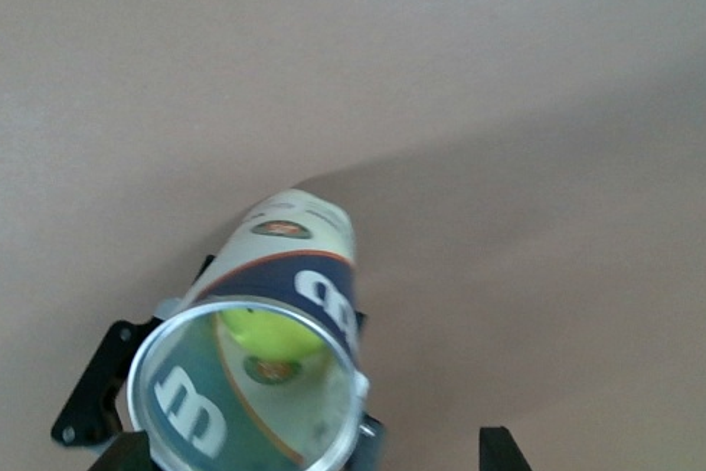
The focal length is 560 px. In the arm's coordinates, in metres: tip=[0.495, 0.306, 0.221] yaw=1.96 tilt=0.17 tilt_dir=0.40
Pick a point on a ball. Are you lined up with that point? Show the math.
Ball: at (267, 330)
Spot straight below the gripper: (332, 232)
Offset right in the picture ≈ -0.025 m
Offset up in the picture ≈ -0.002 m
Picture right, in the arm's axes = (cos(yaw), sin(yaw)) = (cos(1.96), sin(1.96)) = (-0.379, 0.925)
Picture up, in the arm's axes = (-sin(yaw), cos(yaw)) = (-0.925, -0.379)
Move = offset right × picture right + offset up × picture up = -0.025 × (-0.379, 0.925) + (-0.002) × (-0.925, -0.379) = (0.011, -0.022) m
Goal = tip + move = (0.495, 0.306) + (0.011, -0.022) = (0.506, 0.284) m
Length of the move = √(0.011² + (-0.022)²) = 0.025 m
Lined up (within 0.02 m)? 0.025 ≥ 0.02, so no
